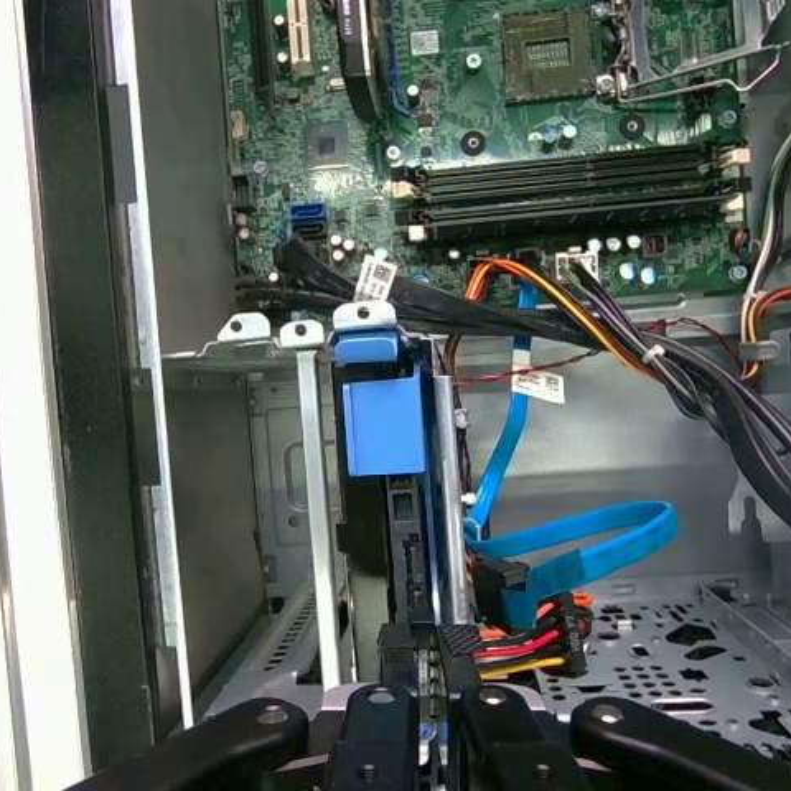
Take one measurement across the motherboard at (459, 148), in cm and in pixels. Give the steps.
True size ≈ 24.0 cm
Endpoints: (231, 148), (744, 148)
Size in pixels = 744 - 231 = 513 px
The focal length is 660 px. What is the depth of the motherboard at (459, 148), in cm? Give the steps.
Distance = focal length * true size / size in pixels = 660 * 24.0 / 513 = 30.9 cm
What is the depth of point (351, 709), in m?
0.108
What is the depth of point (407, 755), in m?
0.091
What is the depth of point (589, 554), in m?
0.195
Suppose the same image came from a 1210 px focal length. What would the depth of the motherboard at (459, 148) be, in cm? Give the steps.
Distance = focal length * true size / size in pixels = 1210 * 24.0 / 513 = 56.6 cm
